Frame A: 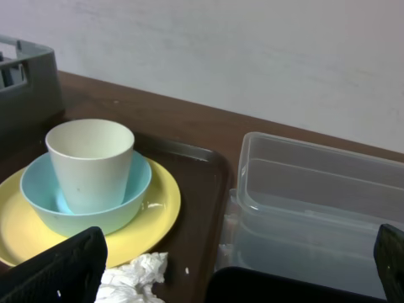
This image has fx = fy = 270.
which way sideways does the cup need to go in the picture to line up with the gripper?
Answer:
right
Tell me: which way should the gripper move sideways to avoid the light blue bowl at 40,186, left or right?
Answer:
right
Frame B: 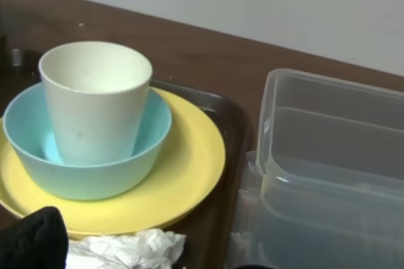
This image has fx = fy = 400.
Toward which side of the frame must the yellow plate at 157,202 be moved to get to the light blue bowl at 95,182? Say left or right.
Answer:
left
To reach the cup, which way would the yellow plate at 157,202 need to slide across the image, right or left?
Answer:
left
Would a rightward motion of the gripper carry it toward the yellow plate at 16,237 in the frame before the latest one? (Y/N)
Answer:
N
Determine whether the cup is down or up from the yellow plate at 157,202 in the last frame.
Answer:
up
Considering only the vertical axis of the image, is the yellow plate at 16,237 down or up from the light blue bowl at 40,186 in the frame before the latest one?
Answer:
down
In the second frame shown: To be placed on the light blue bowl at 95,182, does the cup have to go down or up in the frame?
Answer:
down
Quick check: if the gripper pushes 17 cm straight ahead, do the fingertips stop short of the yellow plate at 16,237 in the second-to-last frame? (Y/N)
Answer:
N
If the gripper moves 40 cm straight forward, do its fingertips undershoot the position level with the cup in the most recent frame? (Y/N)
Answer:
N
